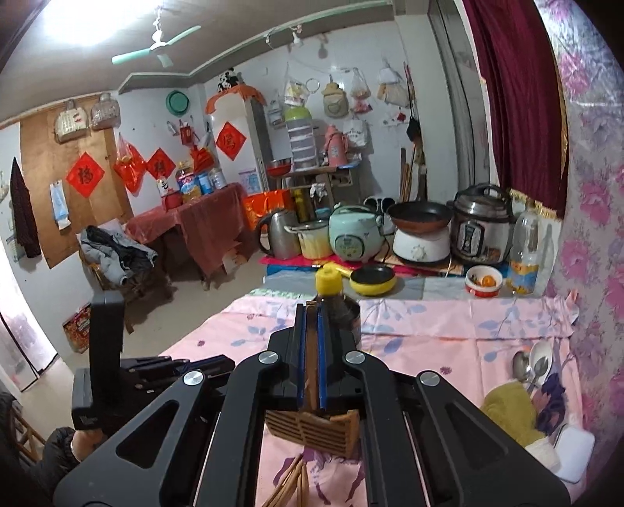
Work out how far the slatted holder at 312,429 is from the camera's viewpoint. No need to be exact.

Approximately 26 cm.

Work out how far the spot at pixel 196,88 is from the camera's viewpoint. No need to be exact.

Approximately 238 cm.

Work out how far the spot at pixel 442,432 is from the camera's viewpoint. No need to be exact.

Approximately 4 cm.

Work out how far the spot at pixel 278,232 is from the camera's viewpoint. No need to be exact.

Approximately 109 cm.

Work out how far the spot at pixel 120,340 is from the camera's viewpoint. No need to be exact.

Approximately 12 cm.

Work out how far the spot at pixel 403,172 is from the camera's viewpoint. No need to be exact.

Approximately 213 cm.

